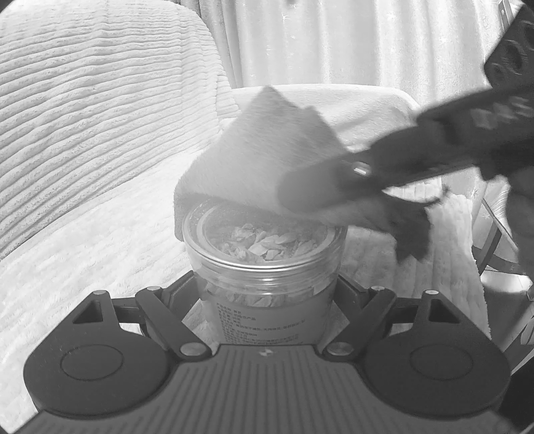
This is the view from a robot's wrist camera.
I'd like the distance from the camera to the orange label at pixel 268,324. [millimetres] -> 106 millimetres
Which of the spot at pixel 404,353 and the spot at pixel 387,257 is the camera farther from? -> the spot at pixel 387,257
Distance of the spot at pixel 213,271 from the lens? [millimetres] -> 102 millimetres
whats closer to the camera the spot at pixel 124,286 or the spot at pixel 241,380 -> the spot at pixel 241,380
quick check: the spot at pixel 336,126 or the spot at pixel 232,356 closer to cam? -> the spot at pixel 232,356
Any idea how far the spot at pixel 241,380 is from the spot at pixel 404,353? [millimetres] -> 44 millimetres
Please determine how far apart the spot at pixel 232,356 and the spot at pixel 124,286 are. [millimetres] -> 185 millimetres
